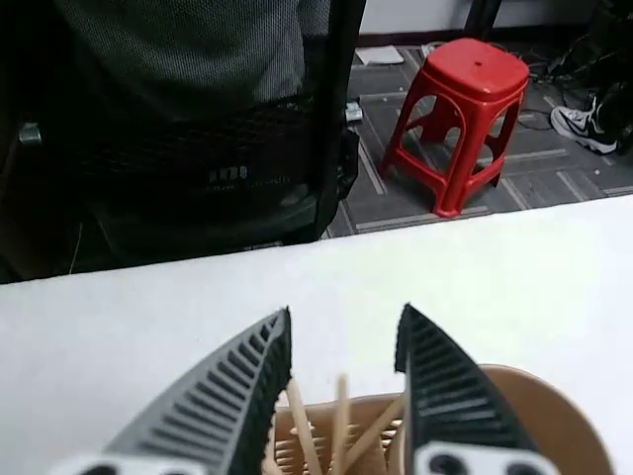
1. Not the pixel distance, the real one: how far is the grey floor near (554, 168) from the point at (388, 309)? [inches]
~64.4in
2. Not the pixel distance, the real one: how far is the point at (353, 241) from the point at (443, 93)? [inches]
~40.5in
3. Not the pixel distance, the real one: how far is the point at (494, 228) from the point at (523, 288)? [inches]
~2.6in
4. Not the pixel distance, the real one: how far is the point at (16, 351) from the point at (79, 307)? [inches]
~2.0in
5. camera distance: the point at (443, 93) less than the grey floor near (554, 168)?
Yes
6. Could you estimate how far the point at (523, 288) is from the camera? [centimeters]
~40.2cm
